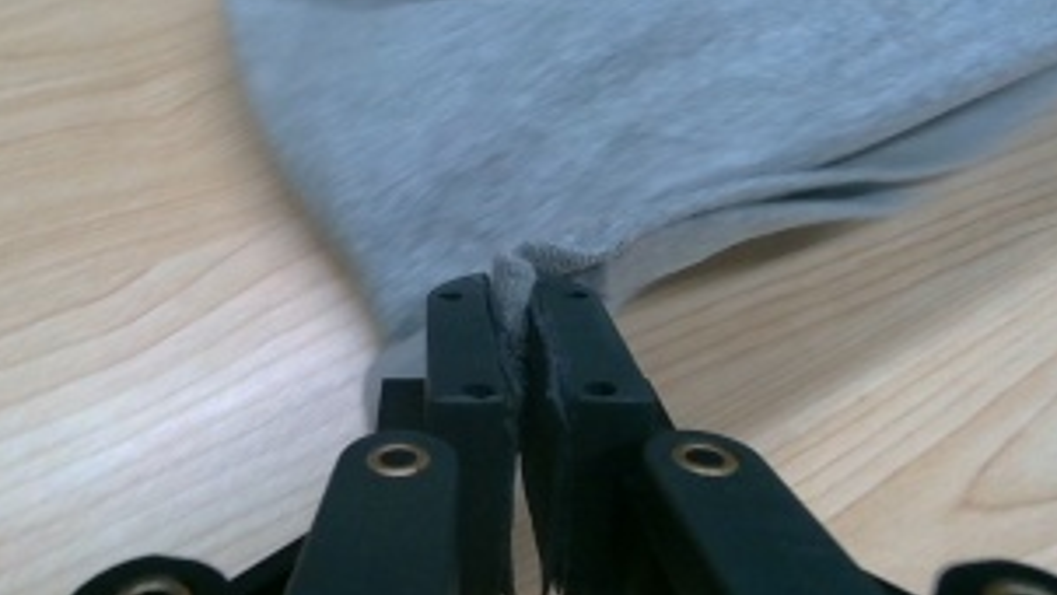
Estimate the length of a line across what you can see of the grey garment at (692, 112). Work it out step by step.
Physical size: about 20.2 cm
Opposite edges: (257, 112), (1030, 112)
Size in the image = 1030 - 257 = 773 px
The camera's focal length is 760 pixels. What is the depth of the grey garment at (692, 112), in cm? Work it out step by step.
Depth = focal length * physical size / size in the image = 760 * 20.2 / 773 = 19.9 cm
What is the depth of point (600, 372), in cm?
8.6
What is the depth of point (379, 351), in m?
0.174
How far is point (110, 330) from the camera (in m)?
0.178
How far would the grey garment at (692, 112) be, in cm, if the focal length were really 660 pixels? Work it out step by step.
Depth = focal length * physical size / size in the image = 660 * 20.2 / 773 = 17.2 cm
